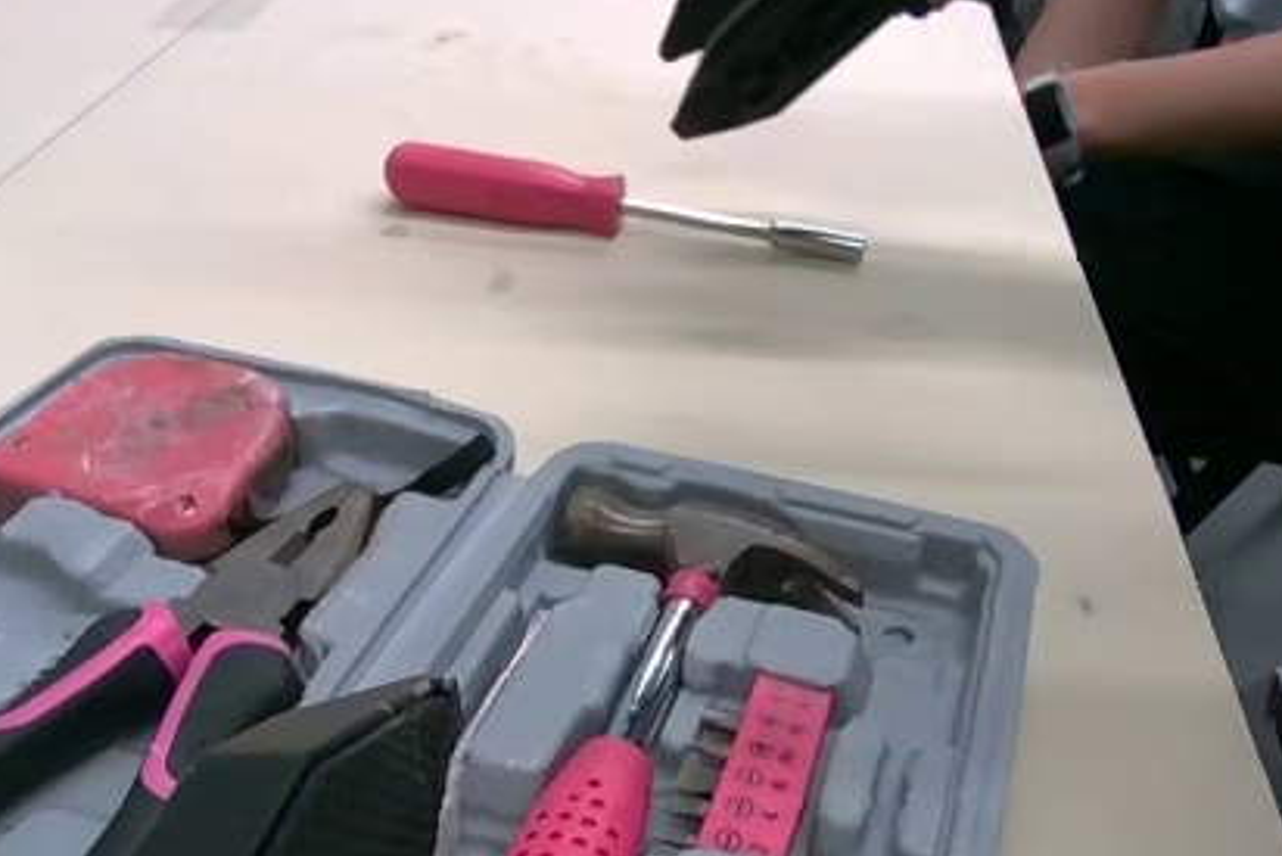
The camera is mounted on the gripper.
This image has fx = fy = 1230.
Question: In a horizontally flipped, selfie-style version of this photo, is the red tape measure on the right or left?
Answer: right

Question: To hide the red tape measure, which half of the photo should you cover, the right or left?
Answer: left

